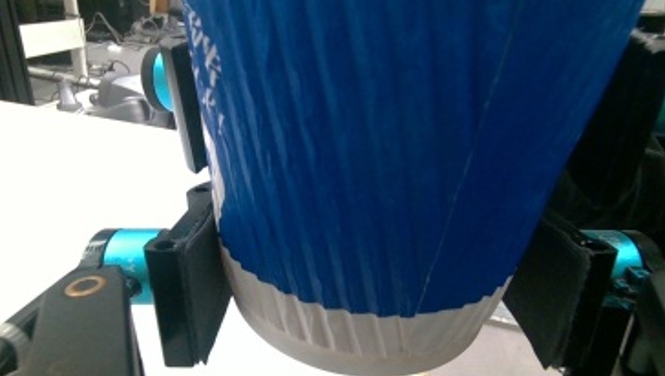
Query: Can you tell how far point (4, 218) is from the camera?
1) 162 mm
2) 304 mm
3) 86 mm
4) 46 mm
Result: 2
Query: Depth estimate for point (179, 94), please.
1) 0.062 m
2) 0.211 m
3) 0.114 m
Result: 3
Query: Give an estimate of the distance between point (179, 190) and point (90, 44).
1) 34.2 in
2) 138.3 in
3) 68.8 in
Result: 2
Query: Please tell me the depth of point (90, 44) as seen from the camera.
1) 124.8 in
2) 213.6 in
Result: 1
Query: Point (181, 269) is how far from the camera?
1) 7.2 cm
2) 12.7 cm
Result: 1
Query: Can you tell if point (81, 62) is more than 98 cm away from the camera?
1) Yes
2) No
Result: 1
